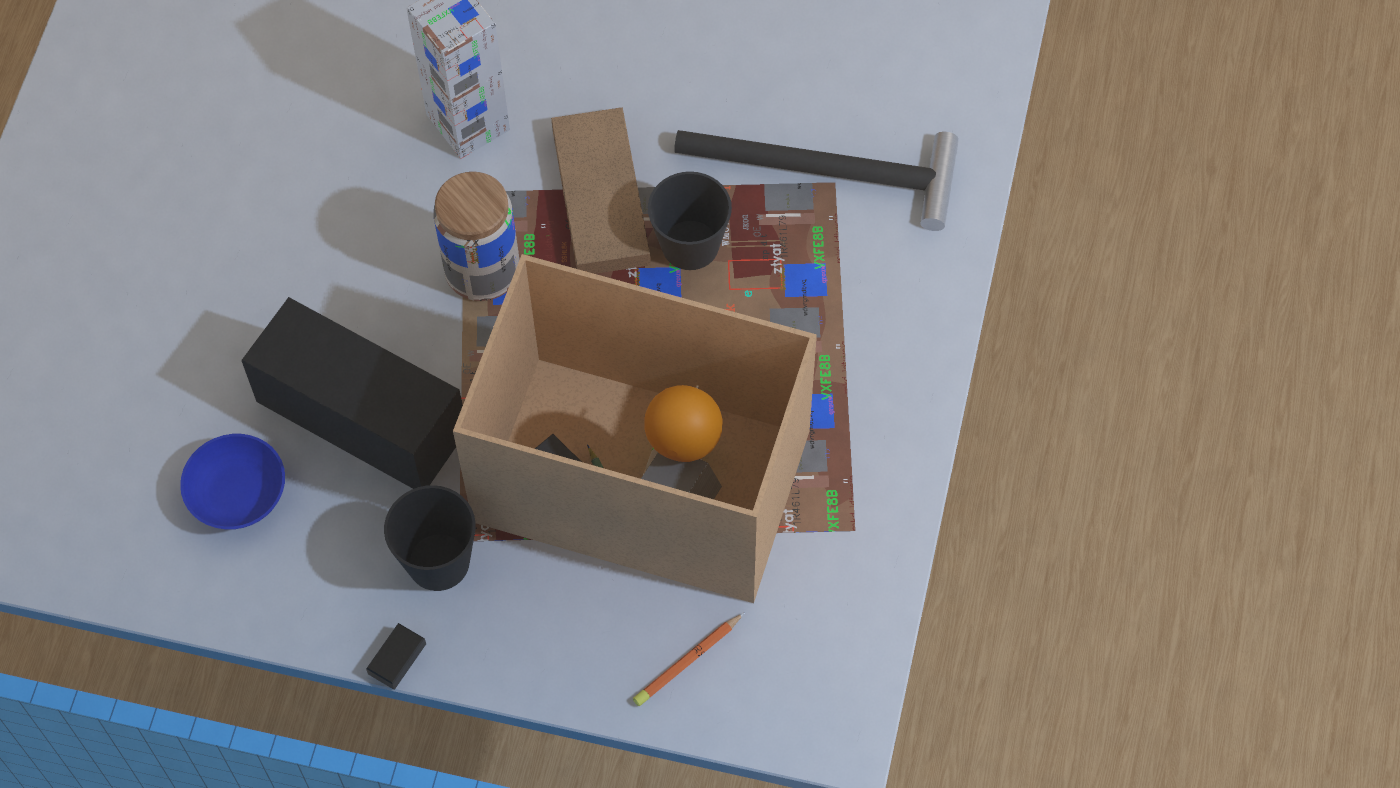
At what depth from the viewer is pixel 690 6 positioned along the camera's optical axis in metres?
2.934

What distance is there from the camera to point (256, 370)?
8.634 ft

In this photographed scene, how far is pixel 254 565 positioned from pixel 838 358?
25.25 inches

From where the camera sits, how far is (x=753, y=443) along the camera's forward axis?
2692 mm

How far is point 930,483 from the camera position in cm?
267.6

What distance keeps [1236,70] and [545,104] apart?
1.397 meters

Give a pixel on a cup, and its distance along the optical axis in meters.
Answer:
(431, 535), 2.648 meters

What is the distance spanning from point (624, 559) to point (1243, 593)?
1.206m

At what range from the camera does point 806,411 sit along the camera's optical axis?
102.83 inches

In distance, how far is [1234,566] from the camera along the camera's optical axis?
3.526 m

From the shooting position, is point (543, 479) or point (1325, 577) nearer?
point (543, 479)

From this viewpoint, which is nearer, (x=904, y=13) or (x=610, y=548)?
(x=610, y=548)

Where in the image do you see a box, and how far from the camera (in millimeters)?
(600, 191), 2797 millimeters

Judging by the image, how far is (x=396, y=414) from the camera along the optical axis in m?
2.603

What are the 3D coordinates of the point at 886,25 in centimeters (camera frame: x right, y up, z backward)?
(20.9, 41.4, -292.1)

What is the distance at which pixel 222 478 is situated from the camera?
2.678m

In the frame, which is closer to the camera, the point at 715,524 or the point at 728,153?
the point at 715,524

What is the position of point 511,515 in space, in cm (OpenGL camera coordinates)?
(-18.9, -12.2, -260.8)

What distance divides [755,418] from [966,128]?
0.427 meters
